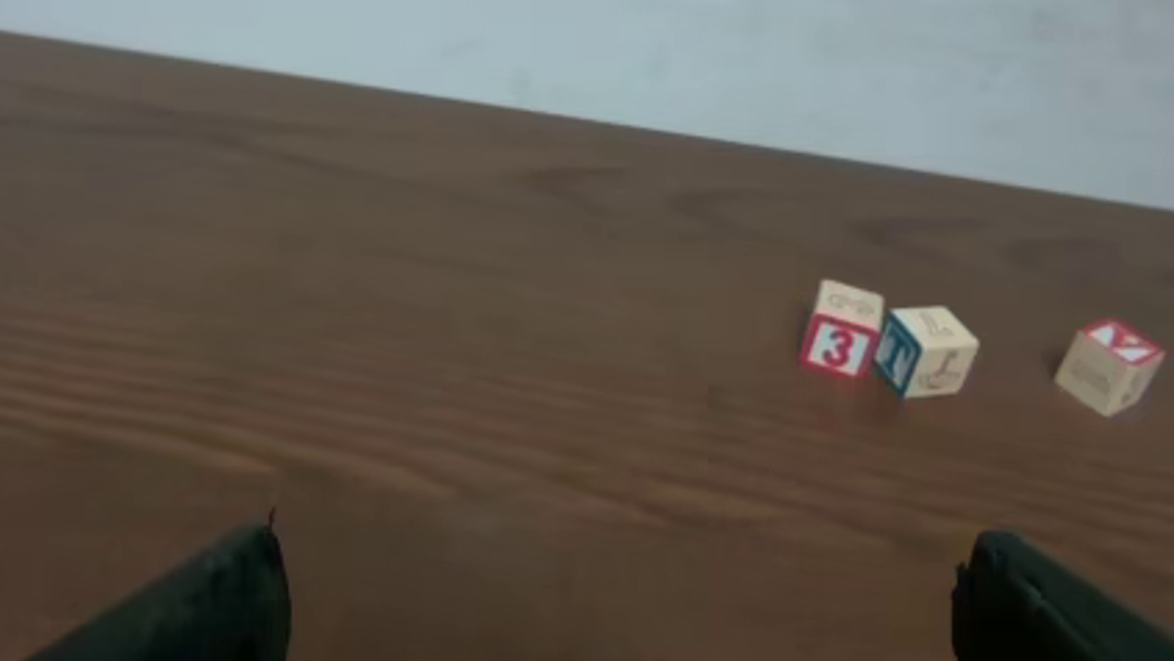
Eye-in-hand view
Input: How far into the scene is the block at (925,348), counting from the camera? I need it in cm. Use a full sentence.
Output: Seen from the camera, the block at (925,348) lies at a depth of 38.9 centimetres.
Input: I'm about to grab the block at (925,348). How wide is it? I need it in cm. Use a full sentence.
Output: The block at (925,348) has a width of 4.3 centimetres.
